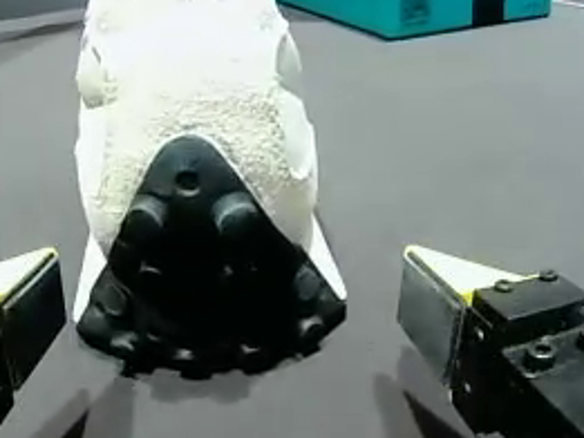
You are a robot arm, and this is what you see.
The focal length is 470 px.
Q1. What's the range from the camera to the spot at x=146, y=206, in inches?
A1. 4.1

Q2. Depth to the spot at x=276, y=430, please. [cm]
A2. 12.6

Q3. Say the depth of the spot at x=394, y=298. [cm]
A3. 16.9

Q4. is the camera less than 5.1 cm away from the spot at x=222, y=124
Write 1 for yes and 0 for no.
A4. 0

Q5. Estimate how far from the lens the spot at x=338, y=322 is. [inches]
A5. 6.3

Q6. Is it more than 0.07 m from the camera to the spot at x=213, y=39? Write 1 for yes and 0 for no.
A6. 1

